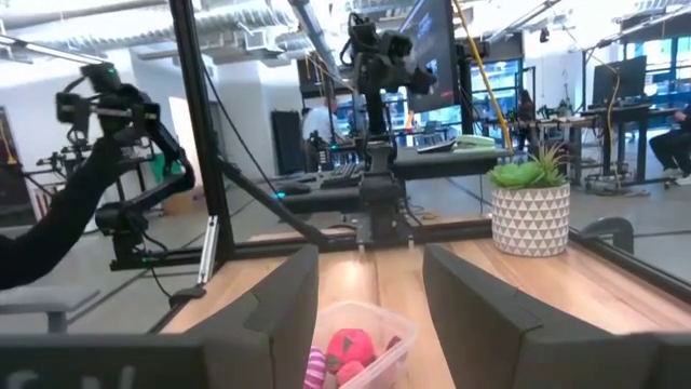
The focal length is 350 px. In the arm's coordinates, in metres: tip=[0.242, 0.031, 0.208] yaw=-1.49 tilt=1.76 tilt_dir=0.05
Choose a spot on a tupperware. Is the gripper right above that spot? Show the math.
Tupperware: pixel (357, 351)
Spot straight below the gripper: below the image
Offset right in the image ~ -0.019 m
Offset up in the image ~ 0.220 m
Image right, in the arm's axes = (cos(yaw), sin(yaw)) = (cos(-1.49), sin(-1.49)) = (0.081, -0.997)
Image up, in the arm's axes = (-sin(yaw), cos(yaw)) = (0.997, 0.081)
Move = offset right * image right + offset up * image up = -0.019 * (0.081, -0.997) + 0.220 * (0.997, 0.081) = (0.218, 0.037) m
New position = tip + move = (0.242, 0.031) + (0.218, 0.037) = (0.460, 0.068) m
Distance to move = sqrt(0.218**2 + 0.037**2) = 0.221 m
Lined up (within 0.02 m)? 0.221 >= 0.02, so no
